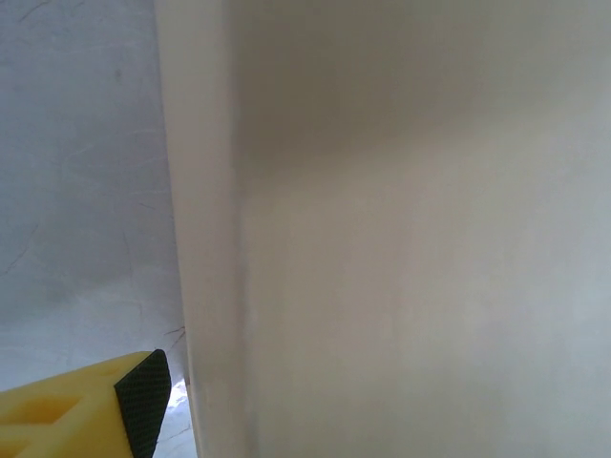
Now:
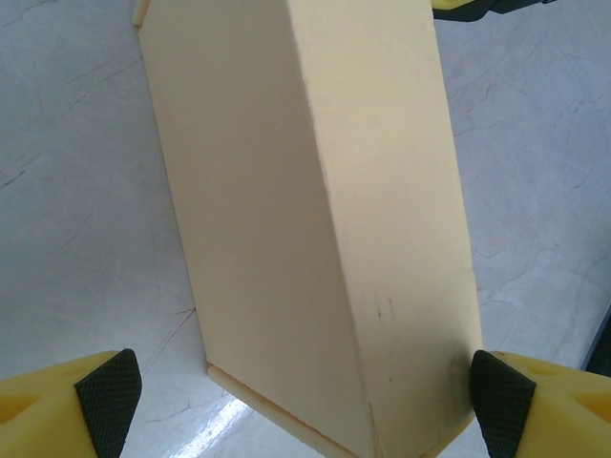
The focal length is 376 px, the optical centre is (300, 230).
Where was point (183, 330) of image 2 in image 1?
[176, 350]
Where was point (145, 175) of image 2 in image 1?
[105, 163]
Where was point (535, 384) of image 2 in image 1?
on the gripper
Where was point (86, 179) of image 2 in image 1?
[22, 179]
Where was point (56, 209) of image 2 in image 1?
out of view
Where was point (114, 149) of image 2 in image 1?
[55, 130]
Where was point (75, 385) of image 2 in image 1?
on the gripper
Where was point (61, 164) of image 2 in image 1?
out of view
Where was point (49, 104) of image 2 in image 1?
out of view
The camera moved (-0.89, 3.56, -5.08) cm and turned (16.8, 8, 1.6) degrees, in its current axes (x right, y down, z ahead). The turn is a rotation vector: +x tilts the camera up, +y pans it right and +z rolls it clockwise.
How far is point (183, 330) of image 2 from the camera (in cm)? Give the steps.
In image 1: (176, 350)
Lens distortion: small
Without the rotation = (176, 350) rotated by (-16.8, -8, -1.6) degrees = (94, 508)
Disparity in y = 508 - 330 = 178 px
Pixels from centre = 508 - 230 = 278 px
Depth = (focal length × move down - pixels from centre × move ahead) / disparity = (376 × 3.56 - 278 × (-5.08)) / 178 = (1338.56 - (-1412.24)) / 178 = 2750.8 / 178 = 15.5 cm
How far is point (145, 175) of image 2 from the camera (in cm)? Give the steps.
In image 1: (105, 163)
Lens distortion: small
Without the rotation = (105, 163) rotated by (-16.8, -8, -1.6) degrees = (34, 280)
Disparity in x = 34 - 145 = -111 px
Pixels from centre = 34 - 300 = -266 px
Depth = (focal length × move right - pixels from centre × move ahead) / disparity = (376 × (-0.89) - (-266) × (-5.08)) / (-111) = (-334.64 - 1351.28) / (-111) = -1685.92 / (-111) = 15.2 cm
